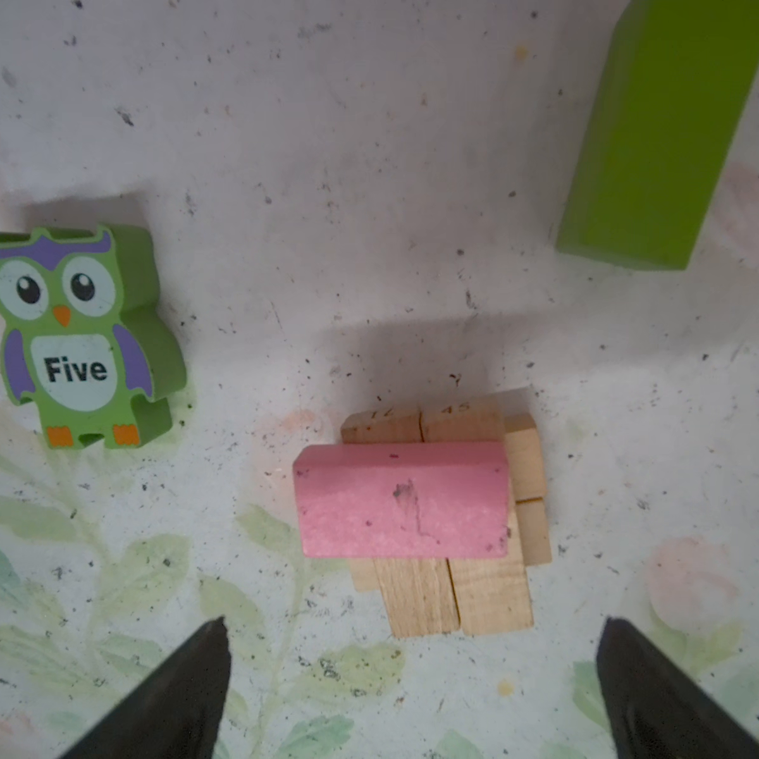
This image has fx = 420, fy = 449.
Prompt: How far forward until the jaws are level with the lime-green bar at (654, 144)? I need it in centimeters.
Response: 5.8 cm.

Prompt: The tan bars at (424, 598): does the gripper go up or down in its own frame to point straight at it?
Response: Down.

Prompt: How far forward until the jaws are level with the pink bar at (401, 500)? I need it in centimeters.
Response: 3.2 cm.

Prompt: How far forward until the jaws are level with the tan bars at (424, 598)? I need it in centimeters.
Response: 3.9 cm.

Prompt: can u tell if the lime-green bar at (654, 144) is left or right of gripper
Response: Right.

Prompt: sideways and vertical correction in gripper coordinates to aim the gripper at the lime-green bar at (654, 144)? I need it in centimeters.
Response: 6.1 cm to the right; 9.3 cm up.

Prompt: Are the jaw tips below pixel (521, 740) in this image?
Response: No.

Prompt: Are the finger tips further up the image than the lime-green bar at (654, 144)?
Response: No.

